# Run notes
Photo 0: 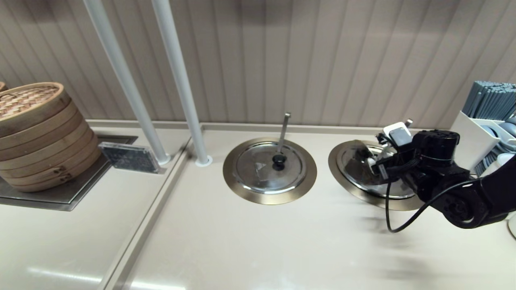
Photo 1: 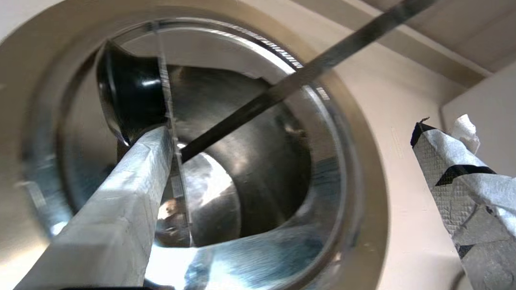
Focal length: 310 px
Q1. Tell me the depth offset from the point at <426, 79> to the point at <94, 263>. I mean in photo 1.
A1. -31.4 cm

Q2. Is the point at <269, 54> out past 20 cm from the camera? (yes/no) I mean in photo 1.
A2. Yes

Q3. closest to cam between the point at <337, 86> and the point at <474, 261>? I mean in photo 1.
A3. The point at <474, 261>

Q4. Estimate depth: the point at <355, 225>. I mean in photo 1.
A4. 22.6 cm

